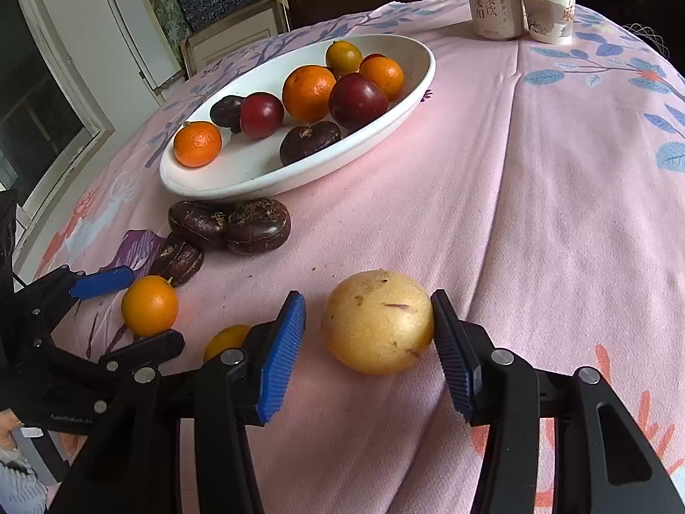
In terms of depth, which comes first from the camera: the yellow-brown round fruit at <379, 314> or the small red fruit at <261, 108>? Pretty sure it's the yellow-brown round fruit.
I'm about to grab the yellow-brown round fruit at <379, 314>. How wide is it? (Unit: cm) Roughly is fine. Looks like 4 centimetres.
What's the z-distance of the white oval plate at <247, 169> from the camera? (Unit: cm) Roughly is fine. The depth is 22 centimetres.
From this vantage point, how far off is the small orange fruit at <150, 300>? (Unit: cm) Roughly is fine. 14 centimetres from the camera.
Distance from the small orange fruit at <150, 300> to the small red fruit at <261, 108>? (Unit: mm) Just about 166 millimetres.
